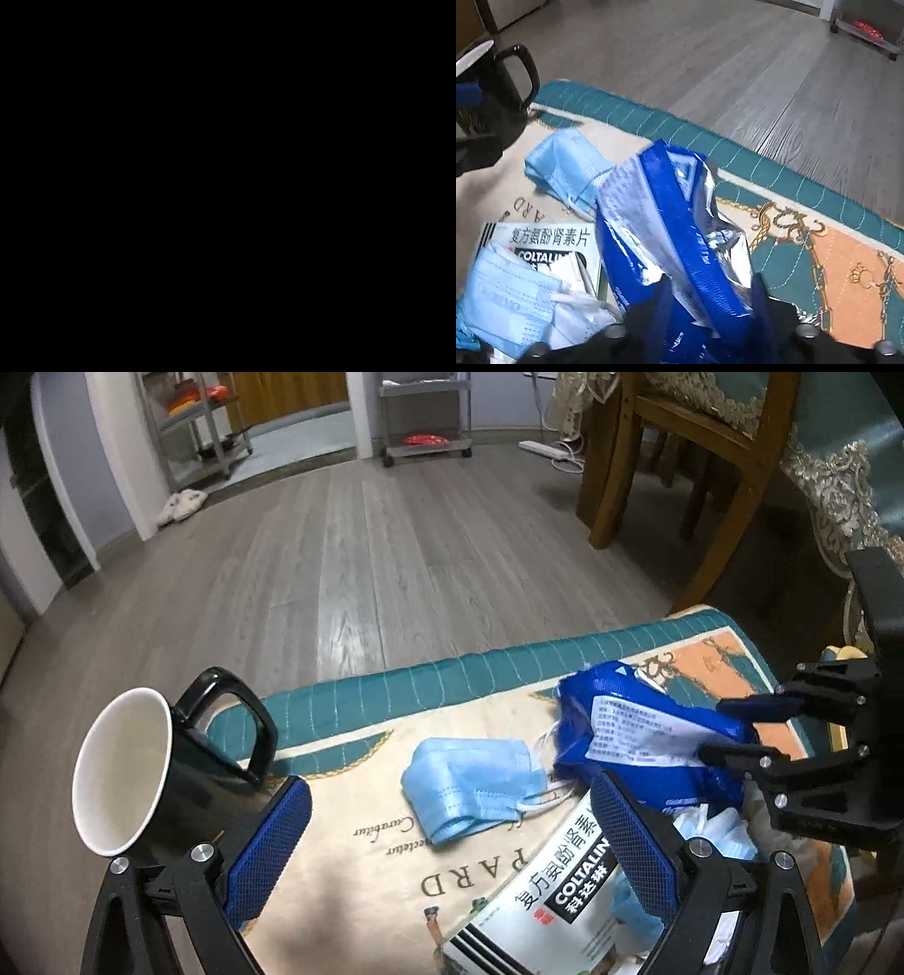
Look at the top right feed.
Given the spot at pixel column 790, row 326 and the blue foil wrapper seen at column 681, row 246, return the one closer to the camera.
The spot at pixel column 790, row 326, by the look of it.
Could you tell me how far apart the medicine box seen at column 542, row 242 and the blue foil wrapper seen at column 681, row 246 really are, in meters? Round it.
It comes to 0.11 meters.
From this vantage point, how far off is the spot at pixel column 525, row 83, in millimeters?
Looks like 854 millimeters.
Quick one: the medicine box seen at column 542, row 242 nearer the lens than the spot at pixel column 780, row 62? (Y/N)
Y
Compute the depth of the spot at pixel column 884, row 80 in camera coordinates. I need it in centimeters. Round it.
Roughly 70 centimeters from the viewpoint.
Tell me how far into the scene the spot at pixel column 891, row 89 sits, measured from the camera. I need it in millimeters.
The camera is 669 millimeters from the spot at pixel column 891, row 89.
